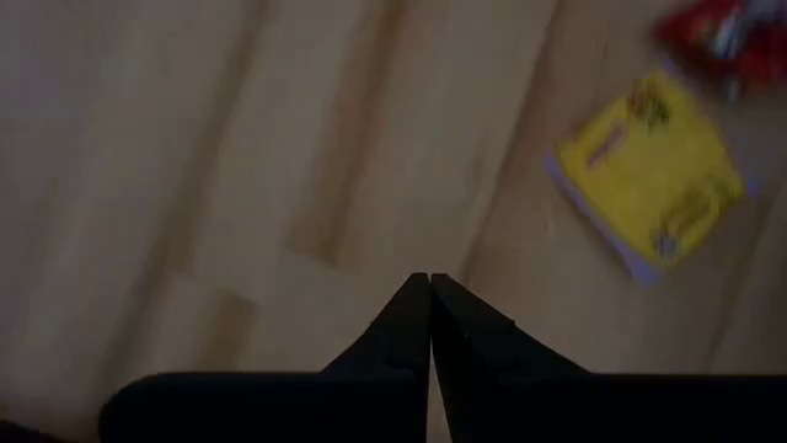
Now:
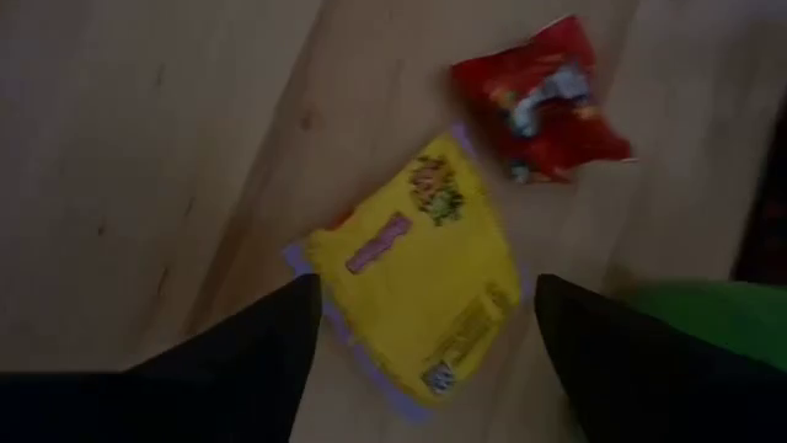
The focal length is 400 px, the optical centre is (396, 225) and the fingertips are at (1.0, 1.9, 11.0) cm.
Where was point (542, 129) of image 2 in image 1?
[746, 46]
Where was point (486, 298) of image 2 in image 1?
[703, 185]
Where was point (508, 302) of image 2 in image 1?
[728, 190]
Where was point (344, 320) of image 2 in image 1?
[586, 199]
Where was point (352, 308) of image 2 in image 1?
[591, 192]
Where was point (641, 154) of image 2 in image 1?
out of view
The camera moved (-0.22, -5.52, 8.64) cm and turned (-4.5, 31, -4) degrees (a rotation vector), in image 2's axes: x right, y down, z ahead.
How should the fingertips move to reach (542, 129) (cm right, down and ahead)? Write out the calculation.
Match in image 1: (746, 46)
Lens distortion: small
With the camera's turn undone = (746, 46) rotated by (4.5, -31, 4) degrees = (482, 69)
Disparity in x = 482 - 542 = -60 px
Pixels from centre = 482 - 396 = 86 px
Depth = (focal length · move right - pixels from centre · move ahead) / disparity = (400 · (-0.22) - 86 · 8.64) / (-60) = (-88 - 743.04) / (-60) = -831.04 / (-60) = 13.9 cm
Right of the camera = (x - centre x) · depth / focal length = (542 - 396) · 13.9 / 400 = 5.1 cm
Down from the camera = (y - centre y) · depth / focal length = (129 - 225) · 13.9 / 400 = -3.3 cm
Offset = (right, down, depth) - fingertips = (5.1, -3.3, 13.9) - (1.0, 1.9, 11.0) = (4.1, -5.2, 2.9) cm
Would closing now pinch that exact spot? no
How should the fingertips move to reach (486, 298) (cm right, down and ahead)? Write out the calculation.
Match in image 1: (703, 185)
Lens distortion: small
With the camera's turn undone = (703, 185) rotated by (4.5, -31, 4) degrees = (445, 174)
Disparity in y = 174 - 298 = -124 px
Pixels from centre = 174 - 225 = -51 px
Depth = (focal length · move down - pixels from centre · move ahead) / disparity = (400 · (-5.52) - (-51) · 8.64) / (-124) = (-2208 - (-440.64)) / (-124) = -1767.36 / (-124) = 14.3 cm
Right of the camera = (x - centre x) · depth / focal length = (486 - 396) · 14.3 / 400 = 3.2 cm
Down from the camera = (y - centre y) · depth / focal length = (298 - 225) · 14.3 / 400 = 2.6 cm
Offset = (right, down, depth) - fingertips = (3.2, 2.6, 14.3) - (1.0, 1.9, 11.0) = (2.2, 0.7, 3.3) cm
Would closing now pinch that exact spot? no
